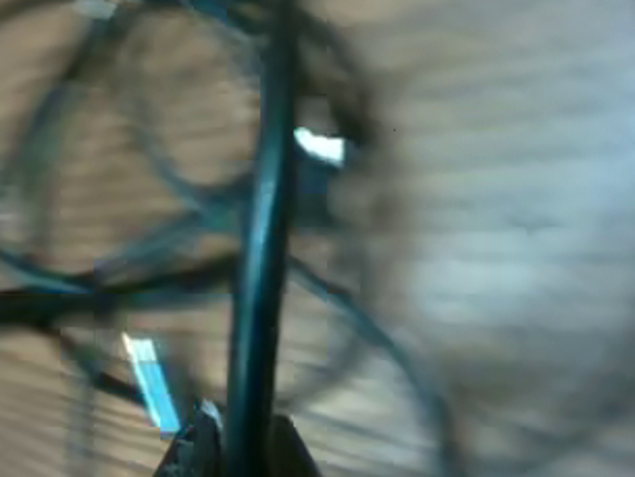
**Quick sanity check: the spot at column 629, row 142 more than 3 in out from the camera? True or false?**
true

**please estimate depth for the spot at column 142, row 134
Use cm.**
22 cm

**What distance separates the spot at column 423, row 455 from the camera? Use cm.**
17 cm

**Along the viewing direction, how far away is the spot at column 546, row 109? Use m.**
0.16 m

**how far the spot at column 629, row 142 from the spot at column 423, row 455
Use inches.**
3 in

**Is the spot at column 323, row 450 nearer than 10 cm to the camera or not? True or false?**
false

